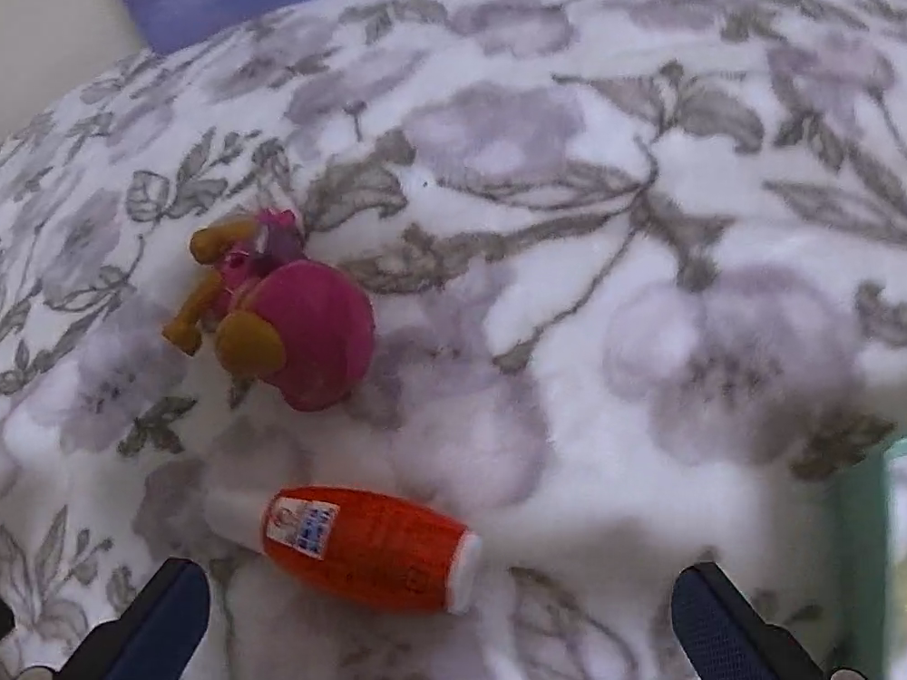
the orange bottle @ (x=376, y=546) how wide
2.6 cm.
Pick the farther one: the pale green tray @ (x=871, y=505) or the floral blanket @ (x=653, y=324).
The floral blanket.
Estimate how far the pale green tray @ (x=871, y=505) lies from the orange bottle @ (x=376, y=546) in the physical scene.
11.2 cm.
